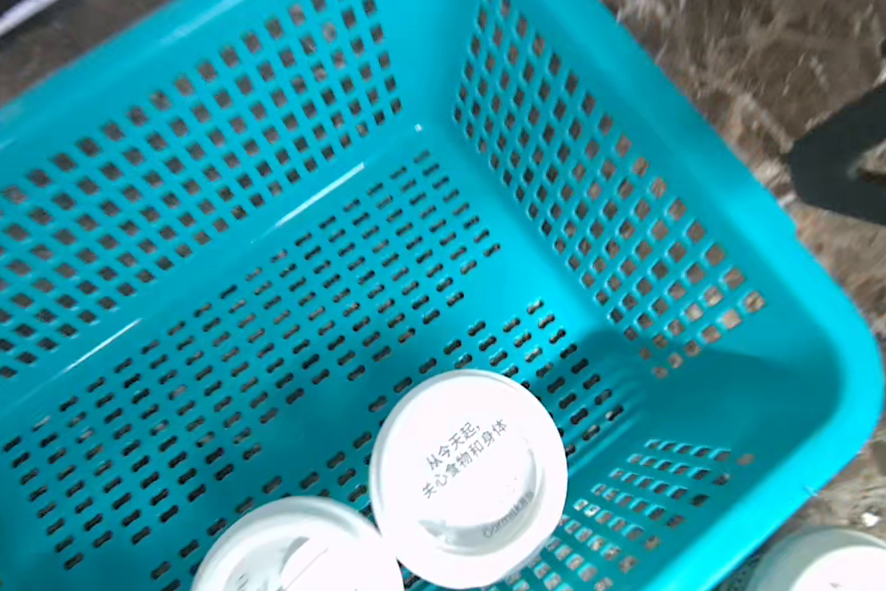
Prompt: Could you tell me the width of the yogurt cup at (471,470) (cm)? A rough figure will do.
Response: Approximately 7 cm

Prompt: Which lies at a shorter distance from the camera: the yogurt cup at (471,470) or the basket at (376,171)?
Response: The yogurt cup

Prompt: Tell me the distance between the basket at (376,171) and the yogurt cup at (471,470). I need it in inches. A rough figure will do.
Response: Approximately 7 in

